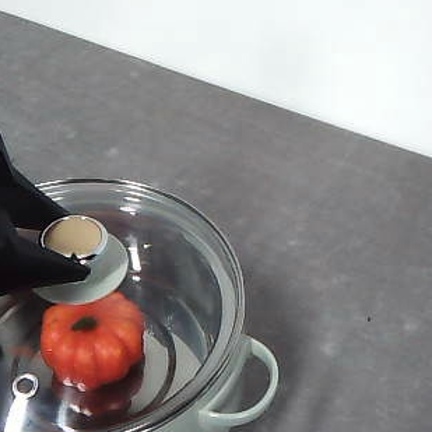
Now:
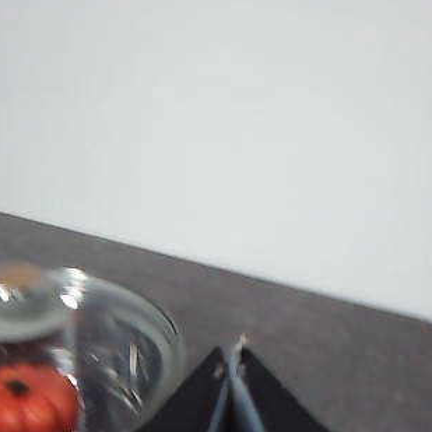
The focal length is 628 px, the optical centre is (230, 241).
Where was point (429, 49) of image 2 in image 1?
out of view
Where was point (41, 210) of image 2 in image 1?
[68, 21]
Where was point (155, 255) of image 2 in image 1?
[197, 84]
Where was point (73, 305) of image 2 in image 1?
[128, 218]
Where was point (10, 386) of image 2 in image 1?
[80, 324]
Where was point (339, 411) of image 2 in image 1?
[386, 293]
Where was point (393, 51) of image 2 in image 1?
out of view
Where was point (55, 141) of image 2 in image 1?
out of view
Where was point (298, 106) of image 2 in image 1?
out of view
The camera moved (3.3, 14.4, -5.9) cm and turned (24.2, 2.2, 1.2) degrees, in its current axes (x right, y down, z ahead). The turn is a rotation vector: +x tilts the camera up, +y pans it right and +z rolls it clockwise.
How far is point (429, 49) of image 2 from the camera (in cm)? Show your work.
In image 1: out of view, so can't triangulate
Depth by eye: about 72.8 cm
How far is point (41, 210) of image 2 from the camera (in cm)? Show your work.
In image 1: (68, 21)
Lens distortion: small
Without the rotation = (68, 21) rotated by (-24.2, -2.2, -1.2) degrees = (49, 297)
Disparity in y = 297 - 210 = 87 px
Pixels from centre = 297 - 241 = 56 px
Depth = (focal length * move down - pixels from centre * move ahead) / disparity = (628 * 14.4 - 56 * (-5.9)) / 87 = (9043.2 - (-330.4)) / 87 = 9373.6 / 87 = 107.7 cm
